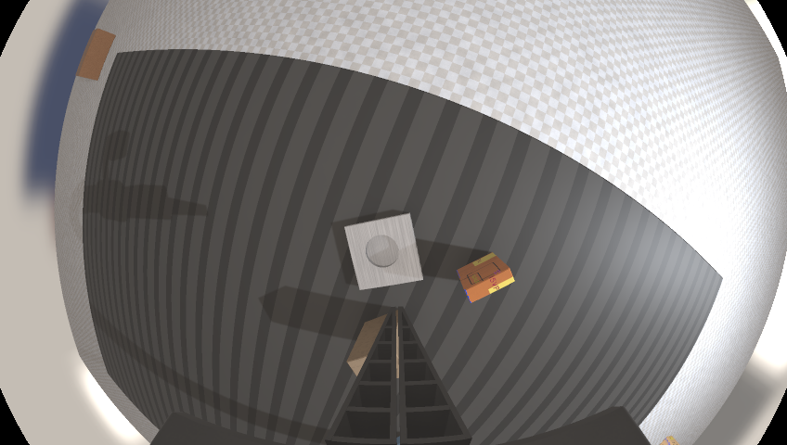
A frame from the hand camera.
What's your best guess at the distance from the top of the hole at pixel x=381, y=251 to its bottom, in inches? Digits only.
0.3

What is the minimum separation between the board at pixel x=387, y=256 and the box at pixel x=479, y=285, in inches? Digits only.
1.5

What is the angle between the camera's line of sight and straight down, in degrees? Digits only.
9

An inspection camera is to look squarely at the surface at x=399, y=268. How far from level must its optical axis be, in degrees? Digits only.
90

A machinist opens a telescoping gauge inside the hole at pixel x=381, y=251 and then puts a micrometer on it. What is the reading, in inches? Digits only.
1.4

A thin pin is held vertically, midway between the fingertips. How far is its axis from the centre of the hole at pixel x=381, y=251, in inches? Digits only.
1.2

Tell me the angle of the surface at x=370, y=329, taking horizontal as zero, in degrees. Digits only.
90

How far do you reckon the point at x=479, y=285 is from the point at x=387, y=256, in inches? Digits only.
4.2

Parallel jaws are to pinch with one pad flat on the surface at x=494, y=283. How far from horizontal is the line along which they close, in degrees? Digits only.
89

